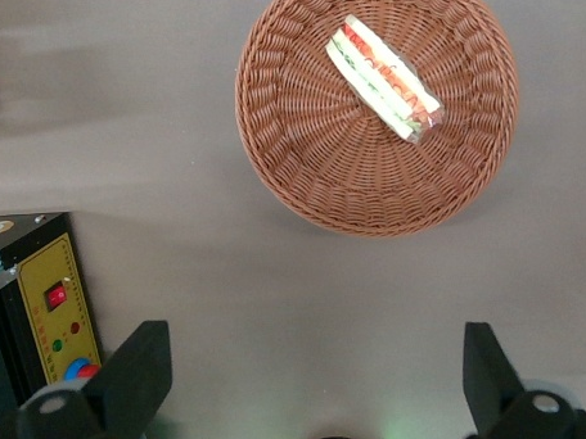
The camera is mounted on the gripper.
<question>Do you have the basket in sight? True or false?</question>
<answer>true</answer>
